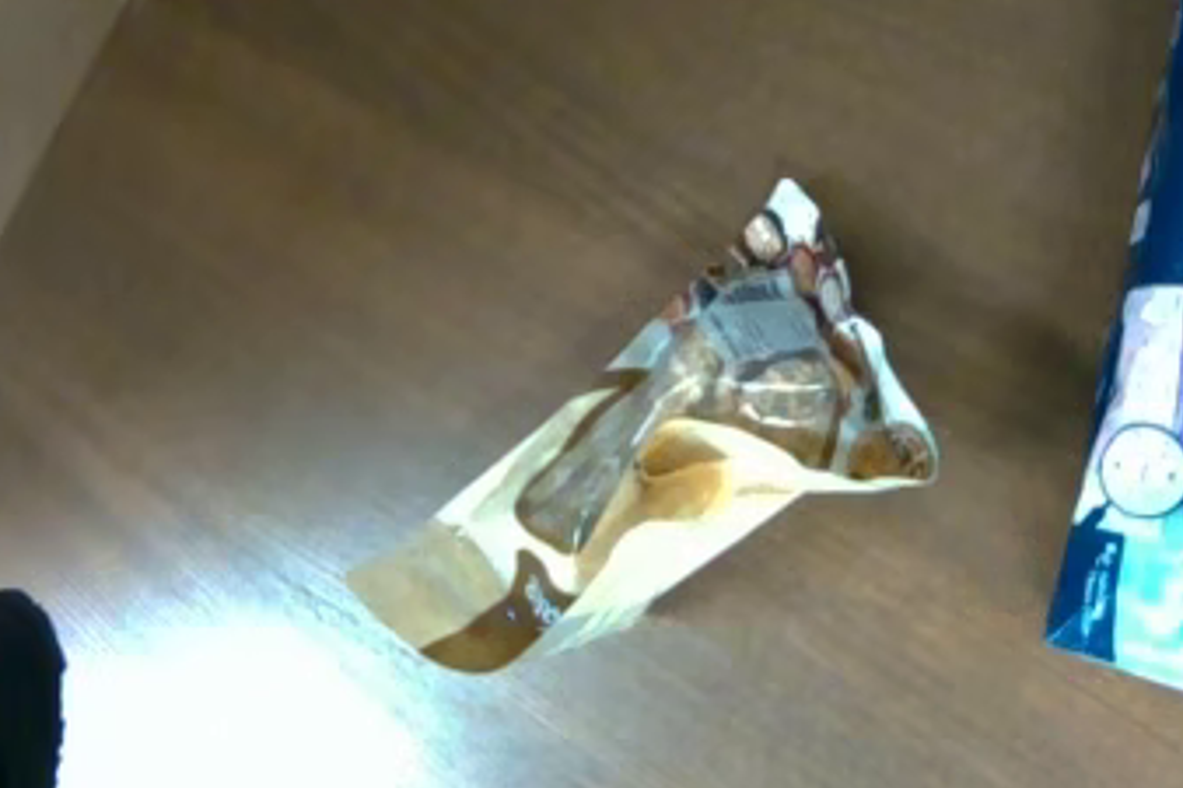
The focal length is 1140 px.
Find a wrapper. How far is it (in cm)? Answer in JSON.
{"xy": [677, 443], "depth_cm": 39.3}
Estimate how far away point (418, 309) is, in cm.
48.6
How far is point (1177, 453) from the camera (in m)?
0.325
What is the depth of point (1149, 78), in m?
0.409
